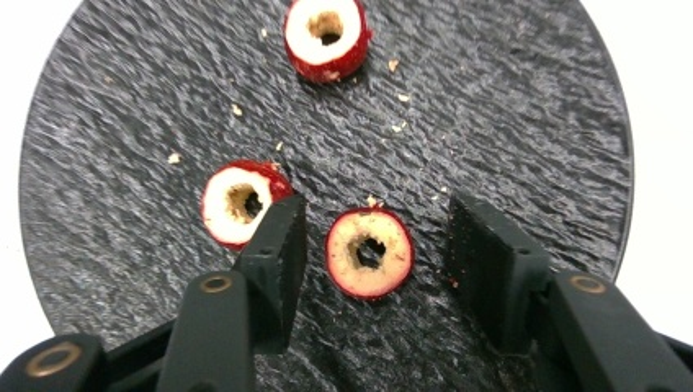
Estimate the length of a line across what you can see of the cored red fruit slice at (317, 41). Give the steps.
True span ≈ 2.8 cm
Edge pixels: (285, 41), (368, 41)
Span in pixels = 368 - 285 = 83 px
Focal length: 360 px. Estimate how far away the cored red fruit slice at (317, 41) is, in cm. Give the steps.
Distance from the camera = focal length × true span / span in pixels = 360 × 2.8 / 83 = 12.1 cm
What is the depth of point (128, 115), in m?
0.136
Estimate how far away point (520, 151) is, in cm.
12.2
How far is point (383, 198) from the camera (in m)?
0.129
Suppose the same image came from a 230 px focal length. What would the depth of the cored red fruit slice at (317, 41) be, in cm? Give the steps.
Distance from the camera = focal length × true span / span in pixels = 230 × 2.8 / 83 = 7.8 cm
